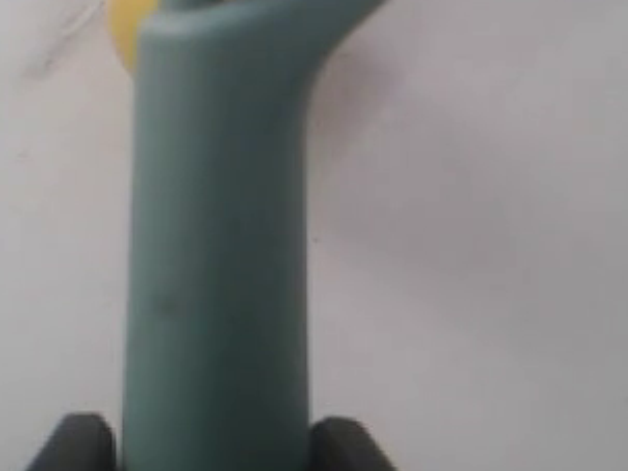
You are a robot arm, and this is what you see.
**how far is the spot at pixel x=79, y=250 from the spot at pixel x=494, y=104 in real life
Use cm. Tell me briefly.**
Approximately 14.3 cm.

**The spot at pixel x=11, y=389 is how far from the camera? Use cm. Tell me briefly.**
Close to 32.9 cm.

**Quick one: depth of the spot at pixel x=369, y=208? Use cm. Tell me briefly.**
Depth: 33.3 cm.

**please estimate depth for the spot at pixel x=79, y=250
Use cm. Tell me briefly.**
Estimated at 33.3 cm.

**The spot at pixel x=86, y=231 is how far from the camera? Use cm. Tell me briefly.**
Approximately 33.3 cm.

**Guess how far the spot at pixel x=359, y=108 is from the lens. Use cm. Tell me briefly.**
About 33.6 cm.

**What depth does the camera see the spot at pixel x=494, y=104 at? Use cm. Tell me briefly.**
About 33.5 cm.

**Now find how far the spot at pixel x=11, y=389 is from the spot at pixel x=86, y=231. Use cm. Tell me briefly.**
Roughly 5.7 cm in a straight line.

